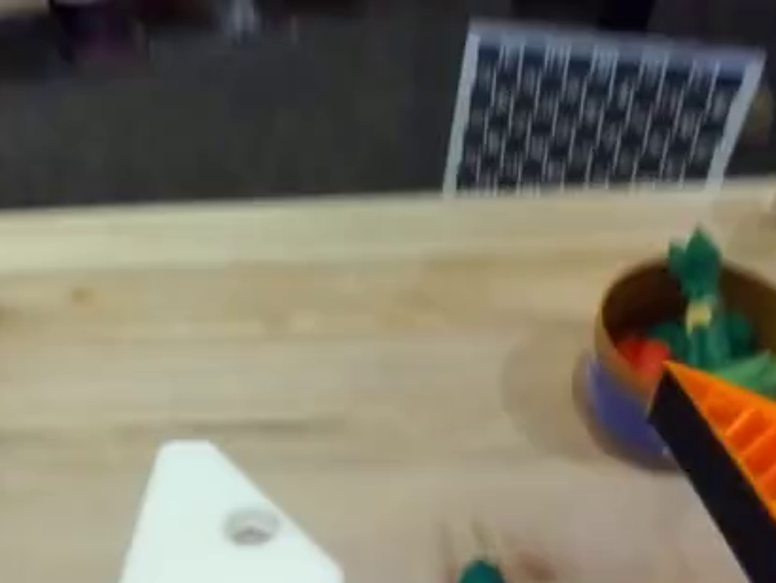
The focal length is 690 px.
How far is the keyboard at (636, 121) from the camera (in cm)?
153.8
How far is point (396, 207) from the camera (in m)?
0.698
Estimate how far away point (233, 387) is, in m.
0.562
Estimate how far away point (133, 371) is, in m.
0.578
